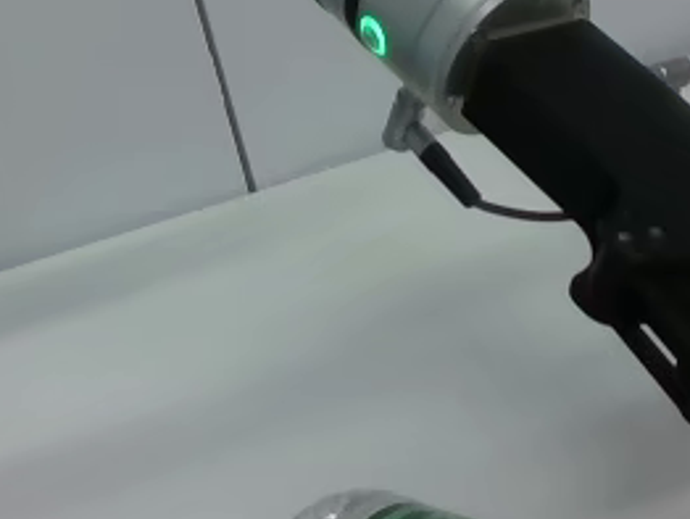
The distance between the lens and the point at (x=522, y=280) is 72.9 cm.
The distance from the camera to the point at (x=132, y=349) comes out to 76.0 cm.
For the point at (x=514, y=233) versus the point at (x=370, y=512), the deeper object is the point at (x=514, y=233).
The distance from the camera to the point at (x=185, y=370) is 72.3 cm.
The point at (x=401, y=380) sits 66.3 cm from the camera.
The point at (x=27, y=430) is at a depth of 70.2 cm.
